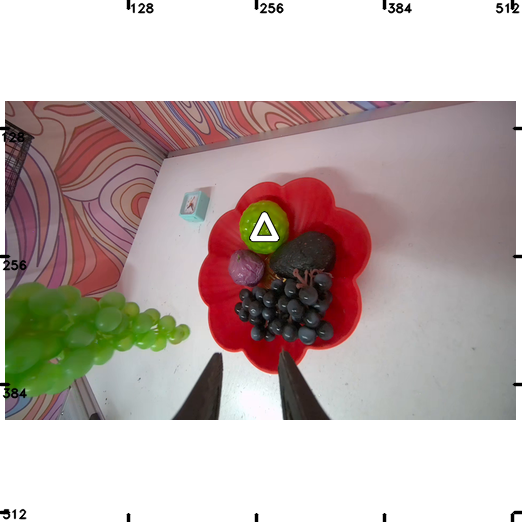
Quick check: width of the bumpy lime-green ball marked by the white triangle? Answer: About 7.2 centimeters
